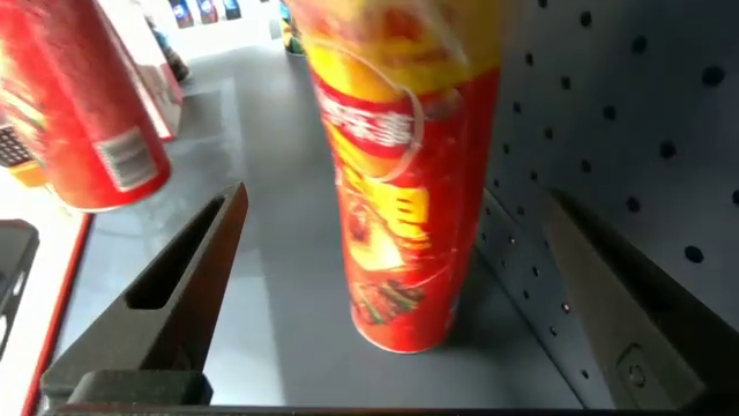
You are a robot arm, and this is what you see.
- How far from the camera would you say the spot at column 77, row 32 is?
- 0.203 metres
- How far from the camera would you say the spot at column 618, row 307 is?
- 0.083 metres
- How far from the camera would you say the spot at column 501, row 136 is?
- 0.223 metres
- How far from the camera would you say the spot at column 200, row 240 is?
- 0.096 metres
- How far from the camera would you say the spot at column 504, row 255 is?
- 0.252 metres
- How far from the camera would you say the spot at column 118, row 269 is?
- 0.301 metres
